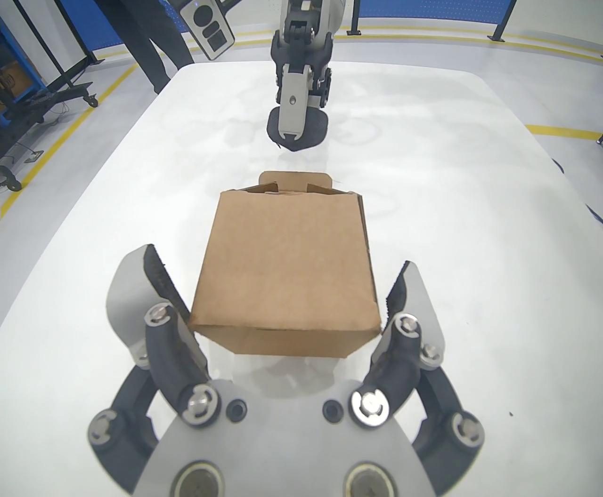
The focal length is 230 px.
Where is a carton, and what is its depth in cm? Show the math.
Location: (285, 263)
Edge pixels: (203, 260), (371, 267)
Apparent size = sqrt((371 - 203)**2 + (267 - 260)**2) = 168 px
True size ~ 7.9 cm
Depth = focal length * true size / apparent size = 230 * 7.9 / 168 = 10.8 cm
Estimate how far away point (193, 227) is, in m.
0.223
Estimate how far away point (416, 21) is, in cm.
206.9
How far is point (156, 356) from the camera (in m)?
0.070
